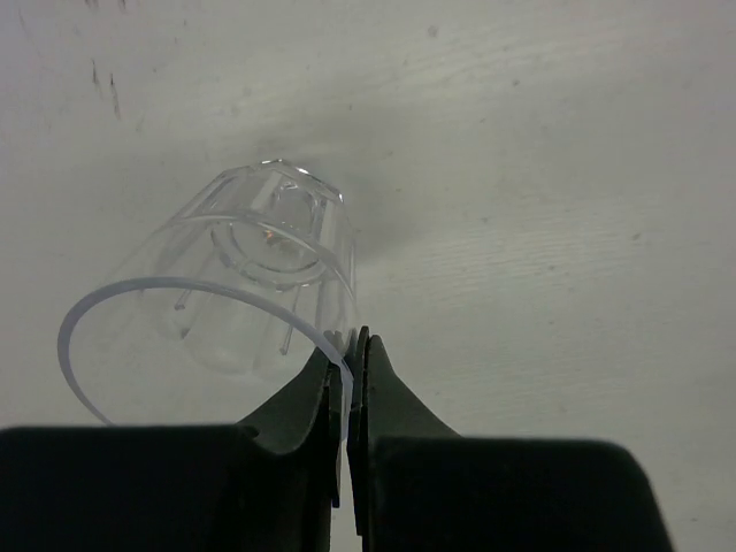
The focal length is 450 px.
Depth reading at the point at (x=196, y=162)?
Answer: roughly 21.9cm
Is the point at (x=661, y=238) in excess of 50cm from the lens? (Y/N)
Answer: N
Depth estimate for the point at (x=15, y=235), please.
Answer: roughly 23.6cm
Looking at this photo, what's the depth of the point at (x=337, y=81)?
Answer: roughly 20.3cm
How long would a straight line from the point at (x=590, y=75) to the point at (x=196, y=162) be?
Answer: roughly 18.8cm
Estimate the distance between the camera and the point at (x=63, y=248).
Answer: roughly 23.8cm
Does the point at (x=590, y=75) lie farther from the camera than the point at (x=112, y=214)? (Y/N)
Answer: N
